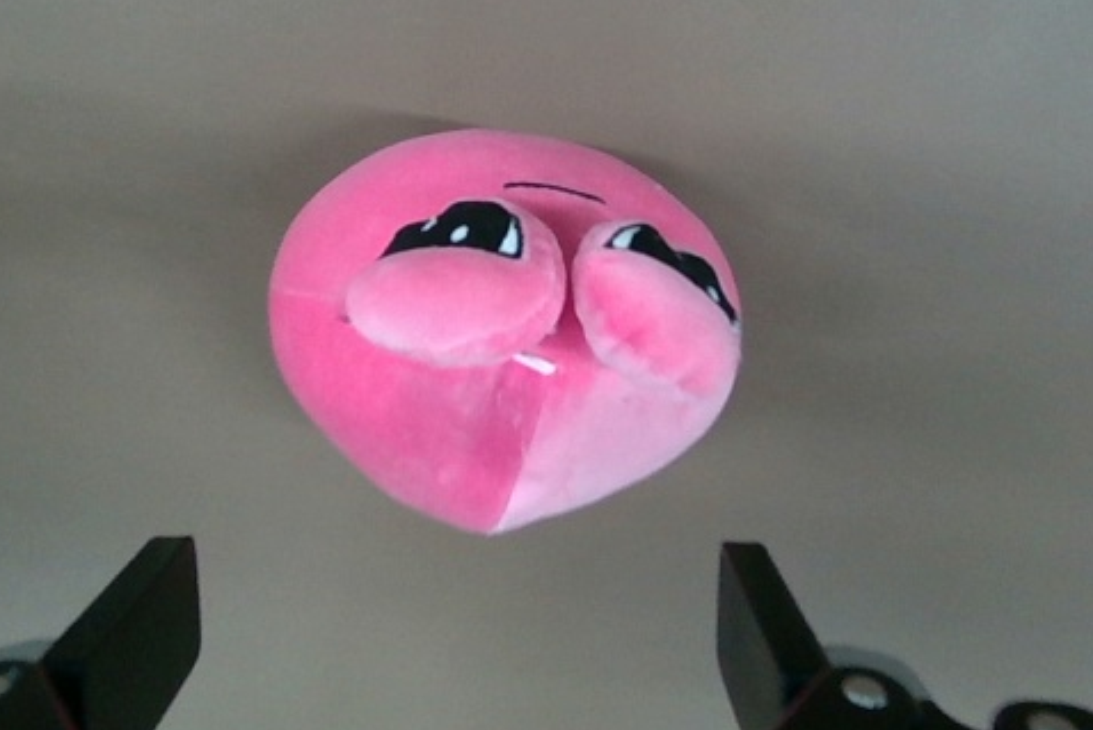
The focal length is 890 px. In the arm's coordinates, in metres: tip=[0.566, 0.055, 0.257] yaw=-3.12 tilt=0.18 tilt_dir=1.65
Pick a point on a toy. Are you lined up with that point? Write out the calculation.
Toy: pixel (504, 316)
Going straight down, the gripper lands at: (490, 209)
Gap right in the image ~ 0.006 m
Gap up in the image ~ 0.020 m (measured in the arm's xy plane; from this camera angle, the point appears below the landing spot)
Image right, in the arm's axes = (cos(yaw), sin(yaw)) = (cos(-3.12), sin(-3.12)) = (-1.000, -0.022)
Image up, in the arm's axes = (-sin(yaw), cos(yaw)) = (0.022, -1.000)
Move = gap right * image right + gap up * image up = 0.006 * (-1.000, -0.022) + 0.020 * (0.022, -1.000) = (-0.006, -0.020) m
New position = tip + move = (0.566, 0.055) + (-0.006, -0.020) = (0.560, 0.035) m
Distance to move = sqrt((-0.006)**2 + (-0.020)**2) = 0.021 m
Lined up (within 0.02 m)? 0.021 >= 0.02, so no
